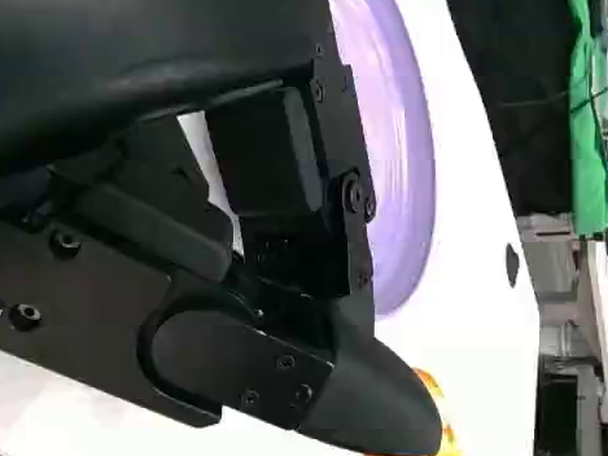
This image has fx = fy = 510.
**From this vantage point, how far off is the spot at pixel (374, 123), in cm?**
Looks like 30.7 centimetres.

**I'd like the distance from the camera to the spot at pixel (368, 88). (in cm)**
Close to 30.3 centimetres.

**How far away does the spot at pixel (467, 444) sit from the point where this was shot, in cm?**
It's roughly 44.8 centimetres from the lens.

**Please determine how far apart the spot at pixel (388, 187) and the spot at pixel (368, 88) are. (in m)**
approx 0.061 metres

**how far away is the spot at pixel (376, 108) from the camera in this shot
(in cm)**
It's roughly 30.9 centimetres from the lens.

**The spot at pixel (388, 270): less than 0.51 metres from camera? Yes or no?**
yes

